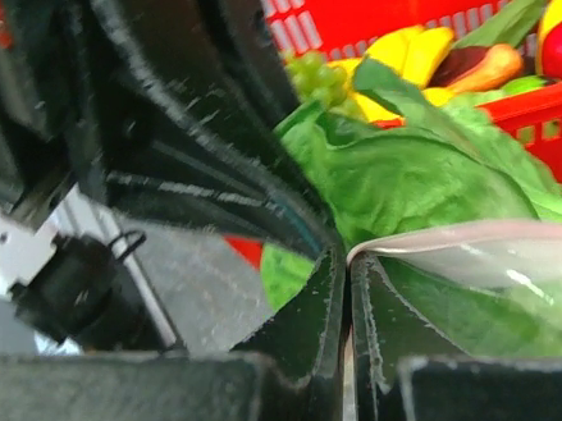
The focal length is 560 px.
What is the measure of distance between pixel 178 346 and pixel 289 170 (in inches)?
17.52

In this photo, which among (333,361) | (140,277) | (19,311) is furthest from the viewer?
(140,277)

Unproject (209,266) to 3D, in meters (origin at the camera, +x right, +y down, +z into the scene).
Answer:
(-0.074, 0.060, 0.610)

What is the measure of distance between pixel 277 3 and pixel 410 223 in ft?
1.480

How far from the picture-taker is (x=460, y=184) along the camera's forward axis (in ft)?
0.513

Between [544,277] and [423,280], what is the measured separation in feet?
0.115

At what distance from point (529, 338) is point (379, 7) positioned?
1.554ft

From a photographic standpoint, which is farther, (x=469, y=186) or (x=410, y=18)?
(x=410, y=18)

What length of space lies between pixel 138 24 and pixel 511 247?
0.351ft

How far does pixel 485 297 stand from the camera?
0.149m

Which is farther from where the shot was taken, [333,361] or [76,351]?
[76,351]

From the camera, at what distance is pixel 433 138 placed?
0.158 meters

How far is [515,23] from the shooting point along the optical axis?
0.518m

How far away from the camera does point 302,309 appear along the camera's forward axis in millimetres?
99

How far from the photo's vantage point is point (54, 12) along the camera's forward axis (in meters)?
0.104

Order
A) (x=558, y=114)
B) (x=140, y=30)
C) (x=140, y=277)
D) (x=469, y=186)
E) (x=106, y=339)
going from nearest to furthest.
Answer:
(x=140, y=30), (x=469, y=186), (x=558, y=114), (x=106, y=339), (x=140, y=277)

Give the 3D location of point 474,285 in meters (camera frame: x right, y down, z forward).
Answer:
(0.054, 0.021, 0.149)

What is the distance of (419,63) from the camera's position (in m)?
0.493

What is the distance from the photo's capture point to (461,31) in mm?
569

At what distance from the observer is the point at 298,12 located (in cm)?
55.9

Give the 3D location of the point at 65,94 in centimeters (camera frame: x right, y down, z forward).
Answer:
(-4.5, -2.5, 12.2)

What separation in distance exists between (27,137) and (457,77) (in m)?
0.430
